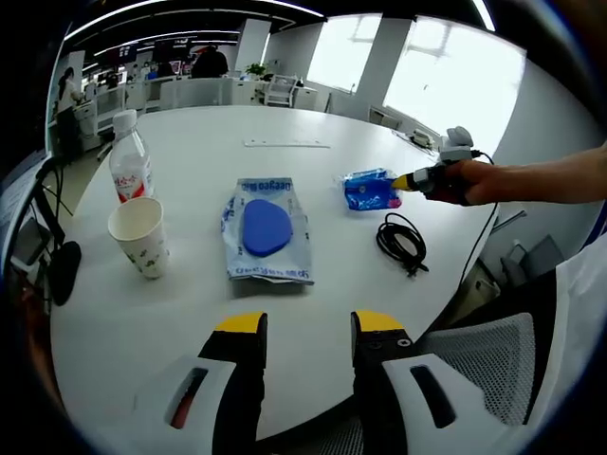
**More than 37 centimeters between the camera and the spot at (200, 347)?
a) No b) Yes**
a

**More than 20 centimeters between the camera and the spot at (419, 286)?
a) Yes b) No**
a

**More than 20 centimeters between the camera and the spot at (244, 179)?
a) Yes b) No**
a

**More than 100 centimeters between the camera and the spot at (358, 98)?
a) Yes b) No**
a

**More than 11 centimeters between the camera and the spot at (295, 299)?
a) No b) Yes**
b

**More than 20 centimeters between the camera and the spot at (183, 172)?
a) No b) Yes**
b

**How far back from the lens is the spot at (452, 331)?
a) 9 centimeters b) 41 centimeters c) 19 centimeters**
c

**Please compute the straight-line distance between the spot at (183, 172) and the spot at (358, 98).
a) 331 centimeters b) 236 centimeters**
a

